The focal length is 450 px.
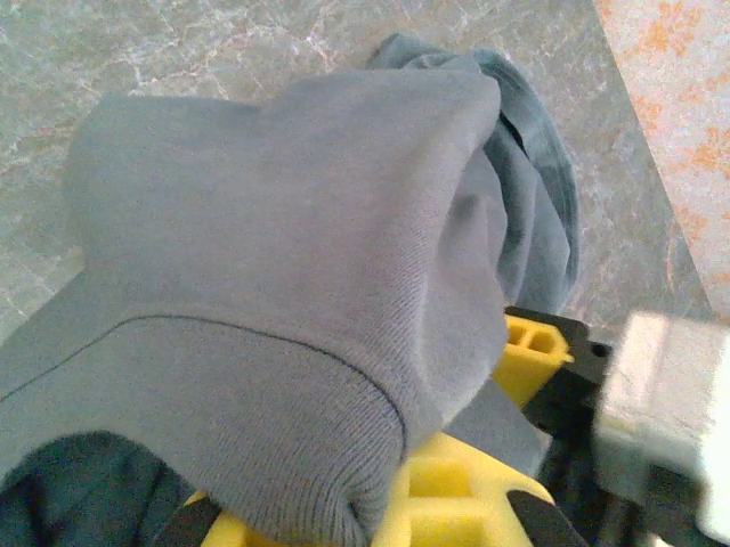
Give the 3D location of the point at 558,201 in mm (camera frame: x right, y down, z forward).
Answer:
(153, -56, 343)

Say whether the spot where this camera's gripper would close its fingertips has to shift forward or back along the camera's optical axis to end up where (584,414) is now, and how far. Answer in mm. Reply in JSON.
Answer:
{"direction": "forward", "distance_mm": 95}

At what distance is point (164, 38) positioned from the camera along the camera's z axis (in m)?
0.254

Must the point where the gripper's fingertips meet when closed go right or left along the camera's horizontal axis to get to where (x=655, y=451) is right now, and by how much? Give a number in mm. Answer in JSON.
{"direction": "right", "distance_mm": 66}

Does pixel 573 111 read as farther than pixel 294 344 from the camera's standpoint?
Yes

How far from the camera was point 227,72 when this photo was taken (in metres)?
0.268

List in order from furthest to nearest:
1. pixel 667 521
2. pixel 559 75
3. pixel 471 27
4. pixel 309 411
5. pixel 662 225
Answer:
pixel 662 225
pixel 559 75
pixel 471 27
pixel 667 521
pixel 309 411

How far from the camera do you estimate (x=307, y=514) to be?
58mm

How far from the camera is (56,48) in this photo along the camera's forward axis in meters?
0.227

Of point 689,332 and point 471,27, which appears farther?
point 471,27

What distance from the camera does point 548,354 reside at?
0.184 meters

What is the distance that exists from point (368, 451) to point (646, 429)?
79mm

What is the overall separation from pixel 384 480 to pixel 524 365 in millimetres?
145

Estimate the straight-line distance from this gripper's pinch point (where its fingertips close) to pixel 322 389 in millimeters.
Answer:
33

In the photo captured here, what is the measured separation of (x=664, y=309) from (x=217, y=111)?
452 millimetres

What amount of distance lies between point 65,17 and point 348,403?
0.893ft

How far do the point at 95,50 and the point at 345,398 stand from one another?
0.848 ft

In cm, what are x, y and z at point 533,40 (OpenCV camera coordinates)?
(16.1, -21.8, 41.3)

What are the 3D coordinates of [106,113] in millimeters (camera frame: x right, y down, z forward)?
(-126, -81, 222)

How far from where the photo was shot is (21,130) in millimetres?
214

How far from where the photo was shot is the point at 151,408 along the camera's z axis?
7.5 centimetres

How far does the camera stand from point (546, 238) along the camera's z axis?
0.326m

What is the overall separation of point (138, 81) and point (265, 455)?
249 mm

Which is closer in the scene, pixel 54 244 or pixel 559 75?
pixel 54 244

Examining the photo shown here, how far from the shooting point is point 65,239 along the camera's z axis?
216mm

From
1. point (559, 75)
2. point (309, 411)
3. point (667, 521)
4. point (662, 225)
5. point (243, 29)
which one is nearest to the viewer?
point (309, 411)

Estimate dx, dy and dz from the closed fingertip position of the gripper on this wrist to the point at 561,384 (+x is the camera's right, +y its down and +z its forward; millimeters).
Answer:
(83, 11, 92)
